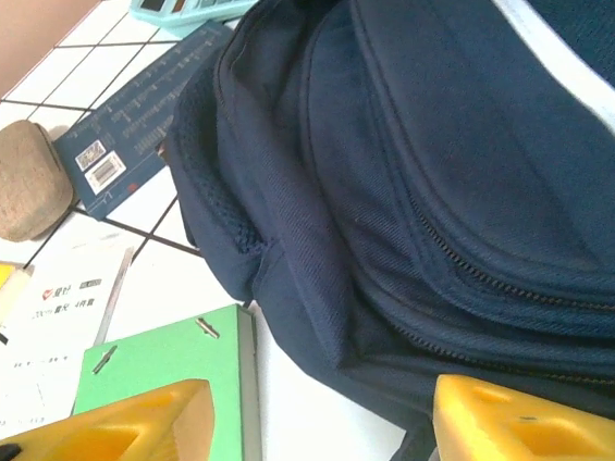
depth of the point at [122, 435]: 7.0 cm
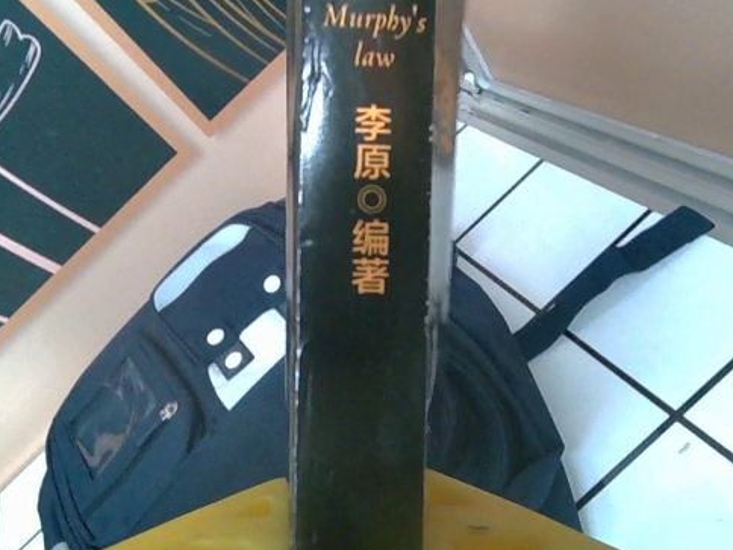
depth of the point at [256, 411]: 37.5 cm
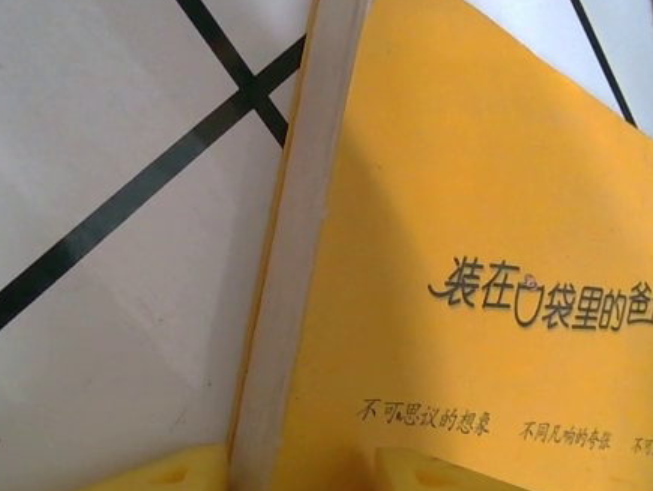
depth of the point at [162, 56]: 9.2 cm
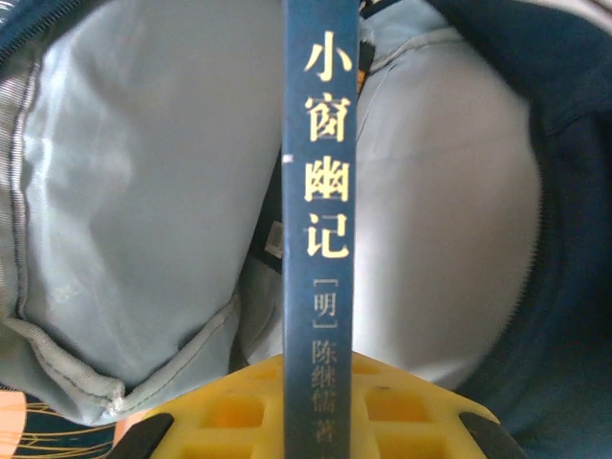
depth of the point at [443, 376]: 19.0 cm
